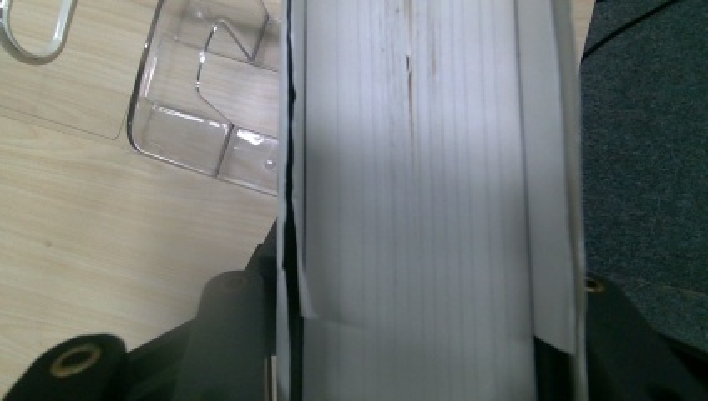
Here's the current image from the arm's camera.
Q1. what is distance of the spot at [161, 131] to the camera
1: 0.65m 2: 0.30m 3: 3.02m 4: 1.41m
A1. 2

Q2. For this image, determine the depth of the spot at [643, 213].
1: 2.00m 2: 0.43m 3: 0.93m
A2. 3

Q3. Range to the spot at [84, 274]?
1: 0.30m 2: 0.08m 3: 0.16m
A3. 1

